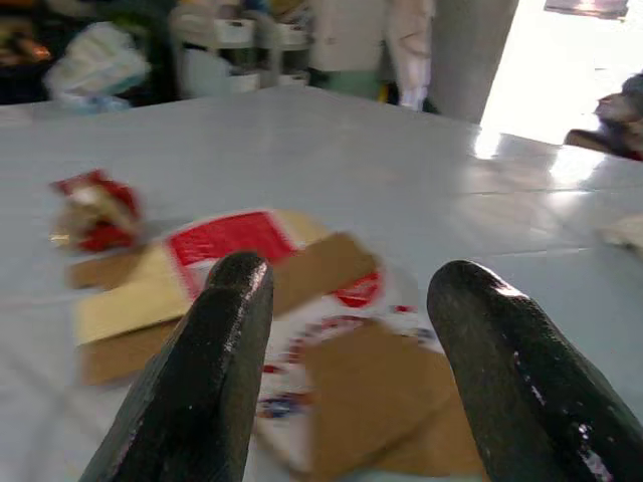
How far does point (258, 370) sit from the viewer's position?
0.273 feet

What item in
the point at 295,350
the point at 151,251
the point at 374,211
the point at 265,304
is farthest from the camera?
the point at 374,211

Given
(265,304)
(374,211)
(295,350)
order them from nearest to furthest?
(265,304) → (295,350) → (374,211)

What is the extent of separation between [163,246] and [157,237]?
2.0 cm

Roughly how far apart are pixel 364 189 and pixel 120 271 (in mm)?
243

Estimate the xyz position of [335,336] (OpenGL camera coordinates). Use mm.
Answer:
(5, -52, -215)

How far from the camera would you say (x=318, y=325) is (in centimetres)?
22.1

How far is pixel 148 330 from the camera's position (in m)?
0.213

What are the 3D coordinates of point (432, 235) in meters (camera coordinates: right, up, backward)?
(0.090, 0.002, -0.341)

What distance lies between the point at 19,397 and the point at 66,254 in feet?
0.361

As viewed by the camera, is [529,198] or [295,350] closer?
[295,350]

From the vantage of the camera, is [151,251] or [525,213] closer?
[151,251]

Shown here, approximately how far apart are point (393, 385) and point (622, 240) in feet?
0.976

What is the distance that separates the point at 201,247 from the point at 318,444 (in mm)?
160

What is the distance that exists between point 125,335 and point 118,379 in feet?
0.090

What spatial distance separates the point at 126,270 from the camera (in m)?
0.252

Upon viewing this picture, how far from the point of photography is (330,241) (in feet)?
0.875

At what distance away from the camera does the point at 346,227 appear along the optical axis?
1.102 feet

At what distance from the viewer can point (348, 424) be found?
172mm

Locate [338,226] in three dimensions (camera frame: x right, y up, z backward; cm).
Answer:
(1.1, 0.9, -33.6)

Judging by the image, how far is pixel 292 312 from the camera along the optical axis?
0.230 m

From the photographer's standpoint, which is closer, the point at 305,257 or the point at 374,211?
the point at 305,257

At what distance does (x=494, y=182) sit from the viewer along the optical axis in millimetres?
479
